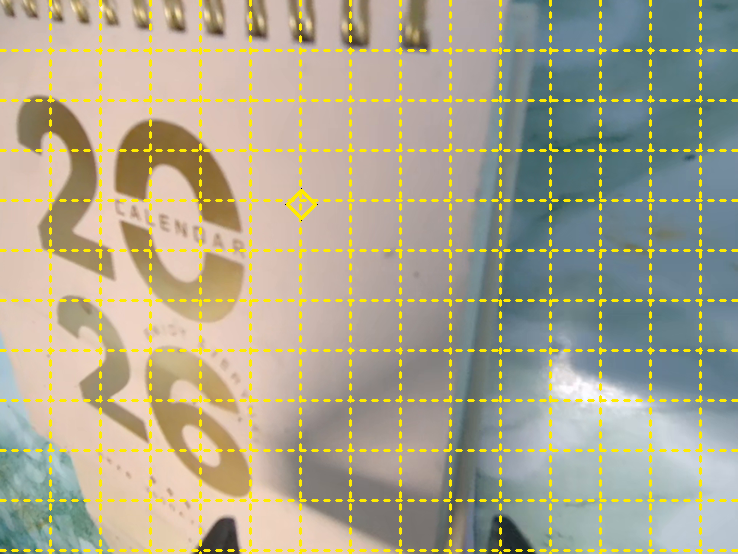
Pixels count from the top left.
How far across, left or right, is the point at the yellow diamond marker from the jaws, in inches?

0.3 inches to the left.

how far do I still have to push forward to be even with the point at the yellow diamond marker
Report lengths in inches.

Around 0.3 inches.

